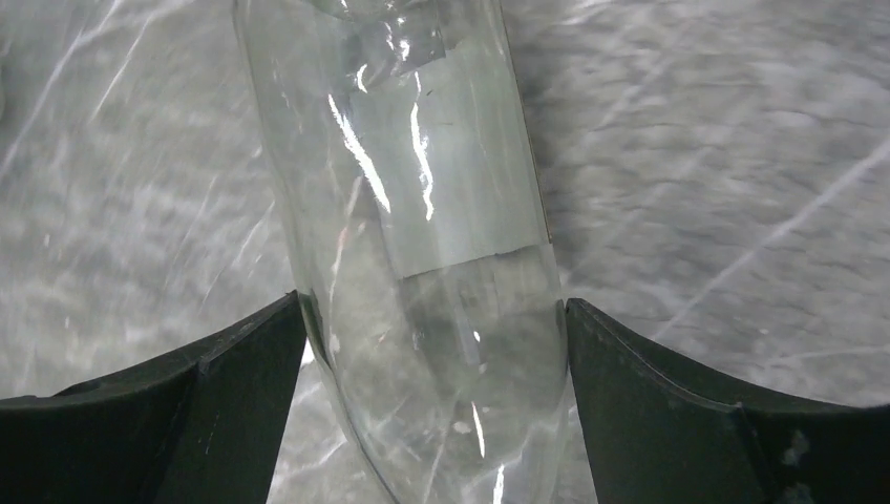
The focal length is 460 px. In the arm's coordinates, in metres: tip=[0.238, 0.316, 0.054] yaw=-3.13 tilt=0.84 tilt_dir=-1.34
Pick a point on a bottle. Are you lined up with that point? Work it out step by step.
Bottle: at (397, 149)
Where the gripper would land if it went straight down: (463, 289)
Offset right in the image ≈ -0.026 m
Offset up in the image ≈ 0.057 m
Image right, in the arm's axes = (cos(yaw), sin(yaw)) = (cos(-3.13), sin(-3.13)) = (-1.000, -0.012)
Image up, in the arm's axes = (-sin(yaw), cos(yaw)) = (0.012, -1.000)
Move = offset right × image right + offset up × image up = -0.026 × (-1.000, -0.012) + 0.057 × (0.012, -1.000) = (0.027, -0.057) m
Target = tip + move = (0.238, 0.316) + (0.027, -0.057) = (0.265, 0.259) m
Length of the move = √(0.027² + (-0.057)²) = 0.063 m
Lined up (within 0.02 m)? 0.063 ≥ 0.02, so no
